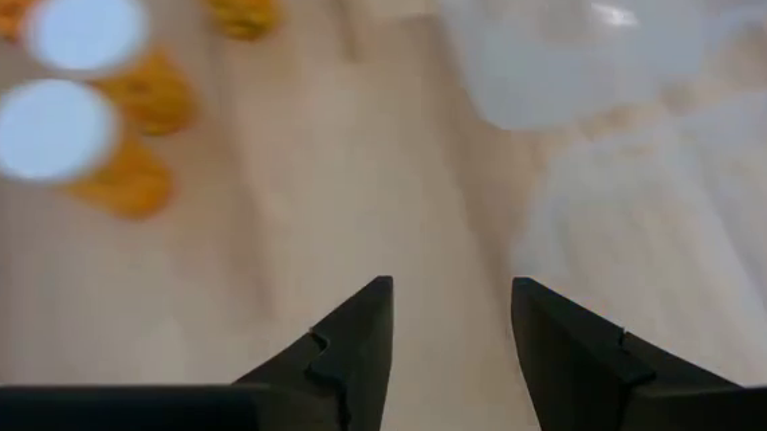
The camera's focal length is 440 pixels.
Question: Does the white cap at pixel (54, 120) sit on the left-hand side of the gripper in this picture? Answer yes or no.
Answer: yes

Question: What's the forward offset of the white cap at pixel (54, 120) from the fingertips along the tool axis (centimetres)? Digits only.
Answer: 8.2

Question: How far up or down in the gripper frame must the TCP shift to be aligned with the white cap at pixel (54, 120) (centimetres)? Digits only. Use signs: + is down.
Answer: -3.2

